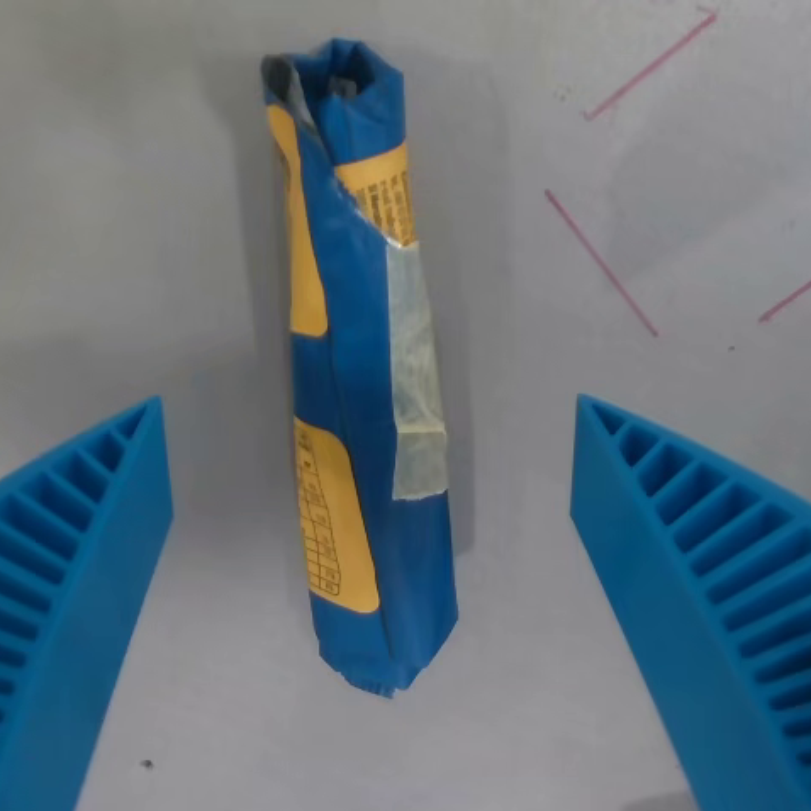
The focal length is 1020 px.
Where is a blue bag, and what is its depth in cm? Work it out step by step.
Location: (370, 440)
Edges: (335, 41), (391, 693)
Size in pixels = √((391 − 335)² + (693 − 41)²) = 654 px
Actual size ≈ 15.3 cm
Distance from the camera = focal length × actual size / size in pixels = 1020 × 15.3 / 654 = 23.9 cm
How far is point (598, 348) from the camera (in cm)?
24.9
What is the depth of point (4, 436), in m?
0.257
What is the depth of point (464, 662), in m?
0.287
